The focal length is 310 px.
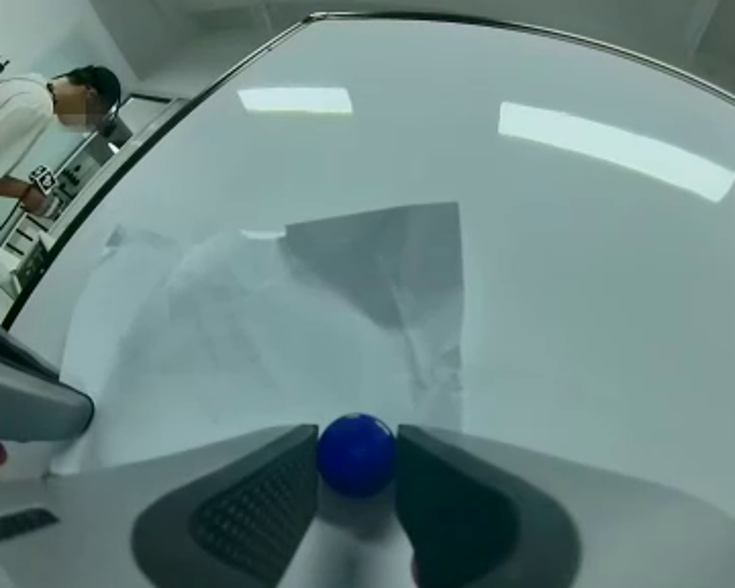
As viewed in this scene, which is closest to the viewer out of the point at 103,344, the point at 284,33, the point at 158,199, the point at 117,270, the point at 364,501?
the point at 364,501

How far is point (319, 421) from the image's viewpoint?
0.400ft

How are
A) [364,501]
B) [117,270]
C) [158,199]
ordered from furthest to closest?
[158,199], [117,270], [364,501]

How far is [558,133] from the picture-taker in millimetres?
156

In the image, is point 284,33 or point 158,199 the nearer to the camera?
point 158,199

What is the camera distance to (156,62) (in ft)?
7.167

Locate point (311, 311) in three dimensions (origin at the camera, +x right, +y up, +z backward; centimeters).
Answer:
(-2.4, -0.8, -12.9)

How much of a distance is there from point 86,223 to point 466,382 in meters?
0.319

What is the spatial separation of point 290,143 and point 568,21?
1.931 metres

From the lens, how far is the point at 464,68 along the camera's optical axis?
7.93 inches

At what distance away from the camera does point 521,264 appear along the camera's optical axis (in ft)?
0.413

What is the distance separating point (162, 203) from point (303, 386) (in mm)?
180

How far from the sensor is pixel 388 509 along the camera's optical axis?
0.309 feet

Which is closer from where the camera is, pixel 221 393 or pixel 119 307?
pixel 221 393

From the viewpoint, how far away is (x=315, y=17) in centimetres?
31.7

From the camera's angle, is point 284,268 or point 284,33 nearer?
point 284,268

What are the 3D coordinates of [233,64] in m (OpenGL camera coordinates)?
(-1.035, 1.784, -1.900)

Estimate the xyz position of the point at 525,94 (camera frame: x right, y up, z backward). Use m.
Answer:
(0.112, 0.137, -0.177)

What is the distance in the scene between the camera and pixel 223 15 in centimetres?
205.0

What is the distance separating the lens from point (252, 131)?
210 mm

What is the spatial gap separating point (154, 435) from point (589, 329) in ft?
0.631

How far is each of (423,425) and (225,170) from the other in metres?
0.201

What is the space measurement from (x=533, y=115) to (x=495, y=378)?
6.59 inches
